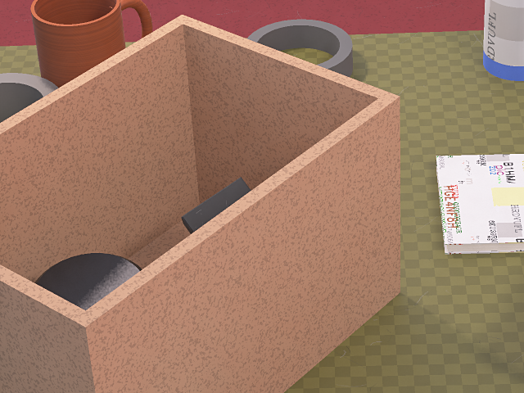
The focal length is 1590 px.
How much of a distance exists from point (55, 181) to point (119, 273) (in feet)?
0.28

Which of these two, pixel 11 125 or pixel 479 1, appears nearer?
pixel 11 125

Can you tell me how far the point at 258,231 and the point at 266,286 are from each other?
0.05 m

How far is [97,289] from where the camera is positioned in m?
1.08

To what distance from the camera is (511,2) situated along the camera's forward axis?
1.36m

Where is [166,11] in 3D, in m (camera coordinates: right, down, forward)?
(-0.177, -0.343, 2.953)

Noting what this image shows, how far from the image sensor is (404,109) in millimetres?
1378

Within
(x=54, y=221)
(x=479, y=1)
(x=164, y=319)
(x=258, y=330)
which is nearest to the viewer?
(x=164, y=319)

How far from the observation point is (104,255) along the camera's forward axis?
1104mm

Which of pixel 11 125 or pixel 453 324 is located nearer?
pixel 11 125

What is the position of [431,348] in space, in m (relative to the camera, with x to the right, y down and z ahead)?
(0.120, 0.107, 1.121)

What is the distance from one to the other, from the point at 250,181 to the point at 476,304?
196 millimetres

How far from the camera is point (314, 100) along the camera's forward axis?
1.12m

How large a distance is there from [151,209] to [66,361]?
1.007 feet

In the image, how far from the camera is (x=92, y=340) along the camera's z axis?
35.55 inches

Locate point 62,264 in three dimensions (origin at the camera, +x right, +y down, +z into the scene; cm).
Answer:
(-13.8, 4.7, 110.0)

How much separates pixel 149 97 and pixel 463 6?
5.965 feet

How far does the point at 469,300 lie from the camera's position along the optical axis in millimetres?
1163

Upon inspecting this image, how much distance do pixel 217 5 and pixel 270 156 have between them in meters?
1.81

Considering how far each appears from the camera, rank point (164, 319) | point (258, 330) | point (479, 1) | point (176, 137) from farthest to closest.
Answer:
point (479, 1) > point (176, 137) > point (258, 330) > point (164, 319)

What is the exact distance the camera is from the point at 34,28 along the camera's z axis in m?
1.34

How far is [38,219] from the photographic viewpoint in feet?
3.68
